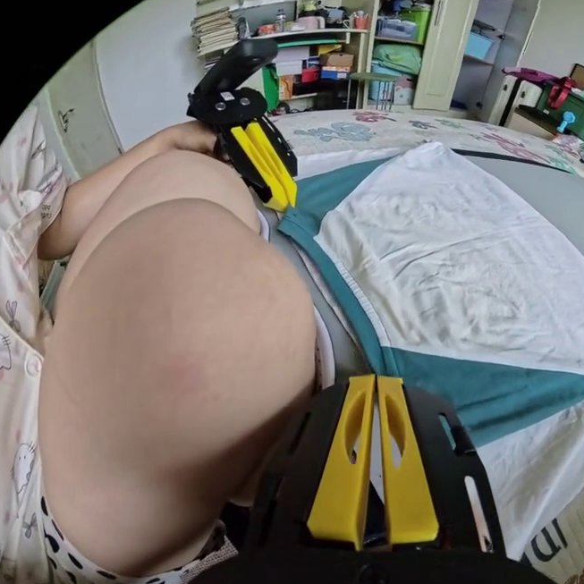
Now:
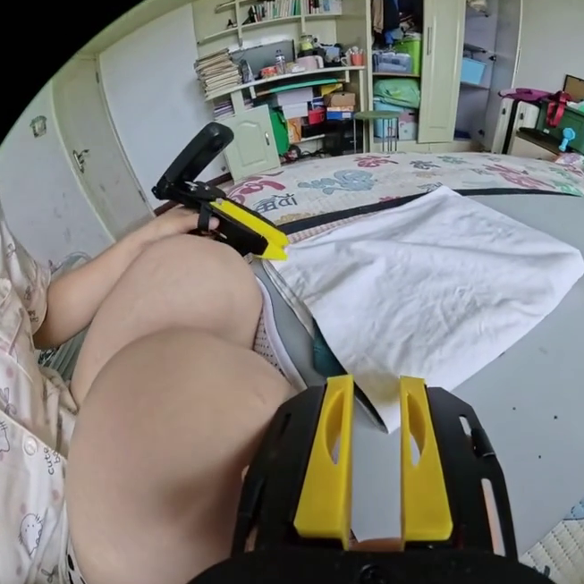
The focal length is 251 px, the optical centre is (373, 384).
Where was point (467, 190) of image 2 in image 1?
[465, 151]
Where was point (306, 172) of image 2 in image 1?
[302, 121]
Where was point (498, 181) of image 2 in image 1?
[495, 147]
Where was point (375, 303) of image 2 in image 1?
[375, 238]
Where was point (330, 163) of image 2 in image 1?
[327, 115]
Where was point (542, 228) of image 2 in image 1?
[534, 197]
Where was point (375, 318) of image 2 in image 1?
[376, 251]
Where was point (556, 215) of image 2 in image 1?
[548, 189]
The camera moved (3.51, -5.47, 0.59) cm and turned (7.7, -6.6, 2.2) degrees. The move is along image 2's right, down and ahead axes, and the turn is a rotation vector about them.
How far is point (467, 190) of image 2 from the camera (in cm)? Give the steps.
In image 1: (465, 151)
Lens distortion: too large to triangulate
Depth by eye ≈ 61.5 cm
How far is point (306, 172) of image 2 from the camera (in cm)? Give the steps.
In image 1: (302, 121)
Lens distortion: too large to triangulate
Depth by eye ≈ 71.4 cm
